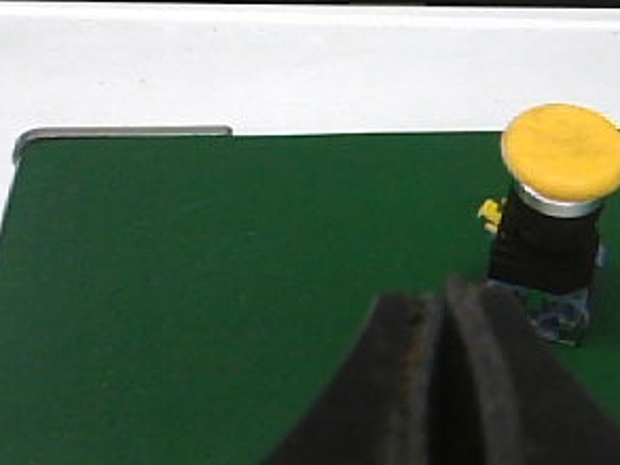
the yellow button at x=559, y=218 vs point x=386, y=212 nearer: The yellow button at x=559, y=218
deeper of point x=39, y=110 and point x=614, y=214: Point x=39, y=110
point x=9, y=225 depth: 37.6 cm
